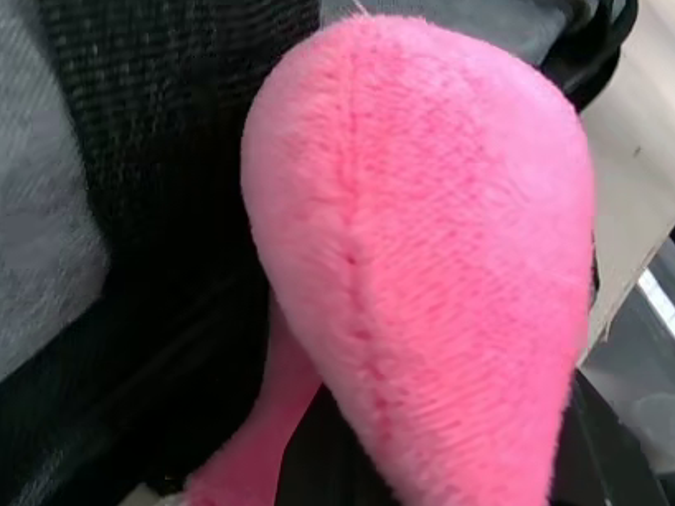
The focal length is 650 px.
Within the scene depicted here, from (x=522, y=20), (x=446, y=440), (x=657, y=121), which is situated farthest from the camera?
(x=657, y=121)

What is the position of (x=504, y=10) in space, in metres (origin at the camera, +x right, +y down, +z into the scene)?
(0.044, -0.064, 0.168)

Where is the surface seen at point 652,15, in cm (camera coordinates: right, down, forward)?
(20.2, -15.3, 40.3)

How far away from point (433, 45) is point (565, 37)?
175 millimetres

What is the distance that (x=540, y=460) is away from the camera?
0.189 feet

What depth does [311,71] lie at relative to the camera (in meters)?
0.060

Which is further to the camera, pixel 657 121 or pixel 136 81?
pixel 657 121

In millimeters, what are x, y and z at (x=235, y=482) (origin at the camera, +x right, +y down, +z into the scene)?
(-16, 36, 104)

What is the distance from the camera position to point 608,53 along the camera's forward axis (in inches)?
8.84

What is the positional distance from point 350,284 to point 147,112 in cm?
3.3

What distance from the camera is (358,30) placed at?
61mm

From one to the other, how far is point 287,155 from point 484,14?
4.79 inches

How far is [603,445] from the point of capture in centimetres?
6.2

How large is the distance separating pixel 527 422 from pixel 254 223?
3.1cm

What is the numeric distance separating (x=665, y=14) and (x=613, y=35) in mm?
242

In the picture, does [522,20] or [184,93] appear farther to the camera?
[522,20]

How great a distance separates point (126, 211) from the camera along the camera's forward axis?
7.7 cm

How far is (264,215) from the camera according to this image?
6.1 centimetres

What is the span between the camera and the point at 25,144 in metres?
0.072

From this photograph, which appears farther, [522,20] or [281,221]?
[522,20]

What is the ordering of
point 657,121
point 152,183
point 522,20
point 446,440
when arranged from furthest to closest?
point 657,121 > point 522,20 > point 152,183 > point 446,440

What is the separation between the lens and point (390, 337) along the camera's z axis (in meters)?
0.055
